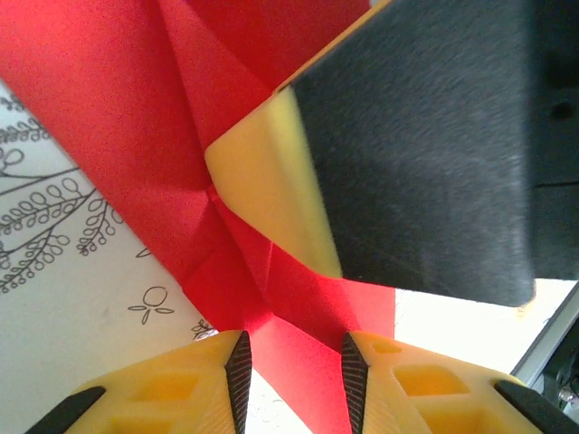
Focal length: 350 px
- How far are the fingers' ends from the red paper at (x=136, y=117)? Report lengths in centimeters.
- About 6.9 cm
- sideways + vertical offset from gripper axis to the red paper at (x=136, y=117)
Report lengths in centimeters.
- Left 3.7 cm, up 5.8 cm
